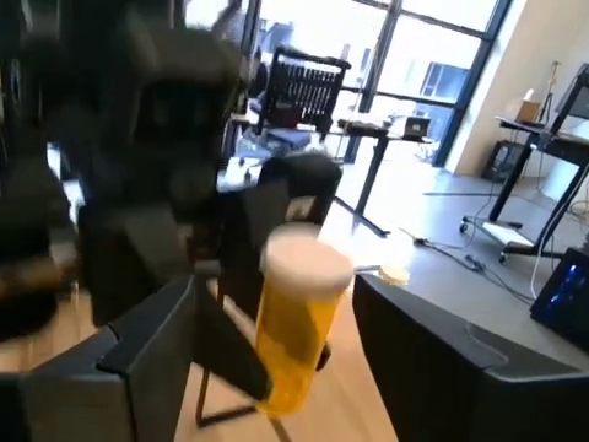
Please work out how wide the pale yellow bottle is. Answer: 22 mm
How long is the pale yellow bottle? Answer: 64 mm
